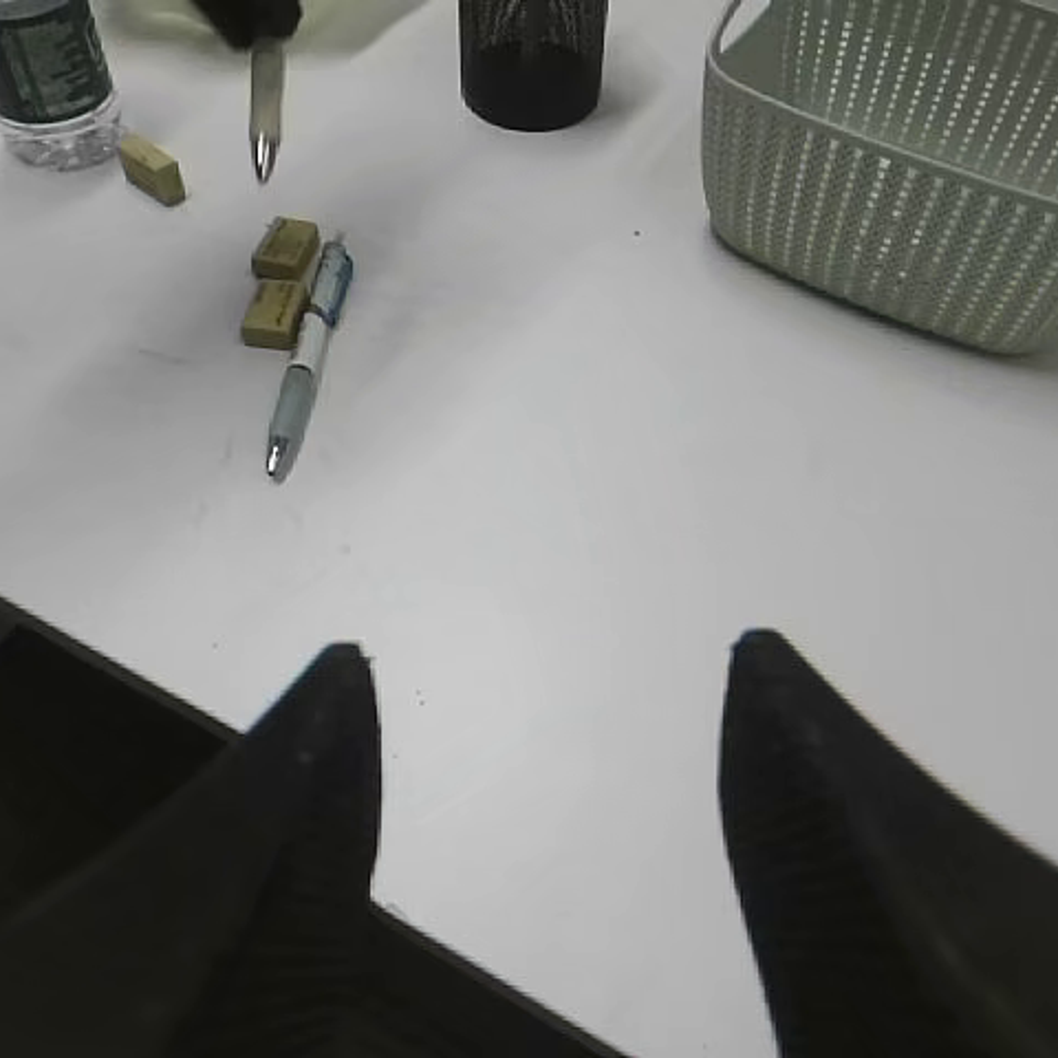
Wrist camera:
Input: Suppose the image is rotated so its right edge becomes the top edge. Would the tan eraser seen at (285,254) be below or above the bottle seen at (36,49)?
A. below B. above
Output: B.
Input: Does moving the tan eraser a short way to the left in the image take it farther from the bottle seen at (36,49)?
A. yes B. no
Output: B.
